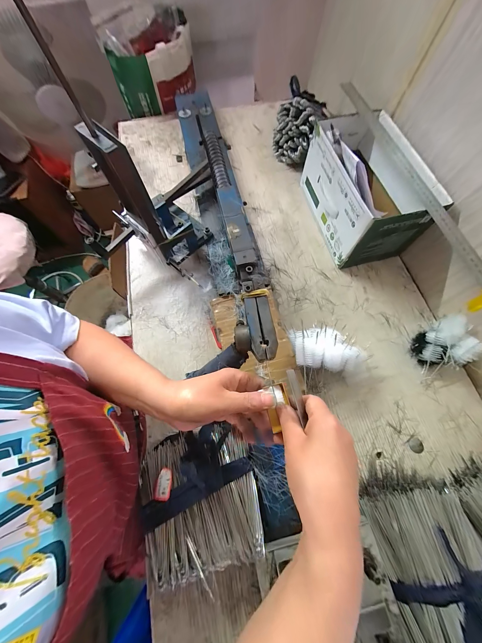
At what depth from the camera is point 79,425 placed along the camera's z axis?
207 mm

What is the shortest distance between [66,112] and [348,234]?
1.176 meters

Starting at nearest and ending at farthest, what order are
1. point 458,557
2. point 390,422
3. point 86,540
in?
point 86,540
point 458,557
point 390,422

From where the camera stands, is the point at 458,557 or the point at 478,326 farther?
the point at 478,326

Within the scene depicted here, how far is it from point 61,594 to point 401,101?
31.78 inches

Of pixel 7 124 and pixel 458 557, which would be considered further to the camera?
pixel 7 124

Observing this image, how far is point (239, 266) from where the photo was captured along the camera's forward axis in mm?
316

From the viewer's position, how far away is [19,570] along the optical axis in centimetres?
14.7

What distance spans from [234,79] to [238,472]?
1.328m

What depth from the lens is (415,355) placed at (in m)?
0.414

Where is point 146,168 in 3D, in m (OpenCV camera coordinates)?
(-0.271, -0.438, 0.635)

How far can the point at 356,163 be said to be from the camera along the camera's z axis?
0.341m

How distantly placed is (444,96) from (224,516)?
72.7 centimetres

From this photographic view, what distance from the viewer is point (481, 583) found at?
243 mm

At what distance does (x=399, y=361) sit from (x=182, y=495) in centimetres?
43.1

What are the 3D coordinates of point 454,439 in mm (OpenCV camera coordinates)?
(359, 198, 373)

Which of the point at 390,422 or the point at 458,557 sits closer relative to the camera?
the point at 458,557

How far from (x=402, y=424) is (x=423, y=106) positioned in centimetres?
56.6

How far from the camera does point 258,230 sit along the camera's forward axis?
54.2cm

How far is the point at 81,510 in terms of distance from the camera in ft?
0.711

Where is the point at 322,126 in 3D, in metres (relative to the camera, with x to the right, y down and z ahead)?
(0.166, -0.397, 0.451)

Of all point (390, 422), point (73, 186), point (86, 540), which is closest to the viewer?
point (86, 540)

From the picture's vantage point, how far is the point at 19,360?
0.614 ft
